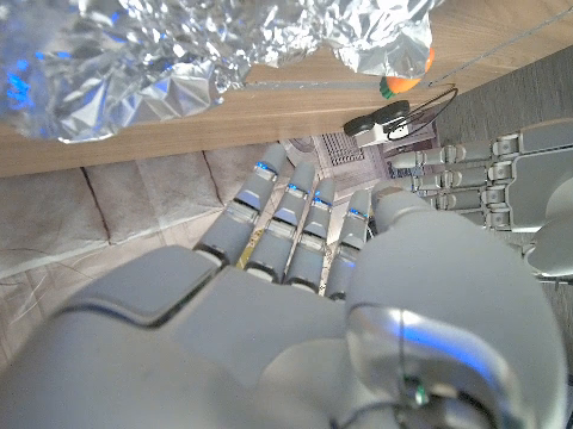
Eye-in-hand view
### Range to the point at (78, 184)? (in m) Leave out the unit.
0.457

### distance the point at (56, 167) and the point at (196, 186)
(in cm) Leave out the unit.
18.8

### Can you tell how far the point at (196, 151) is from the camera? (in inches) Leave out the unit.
20.9

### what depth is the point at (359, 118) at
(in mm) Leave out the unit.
574

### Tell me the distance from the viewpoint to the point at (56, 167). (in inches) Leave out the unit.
16.8

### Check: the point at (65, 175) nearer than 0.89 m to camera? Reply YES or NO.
YES.

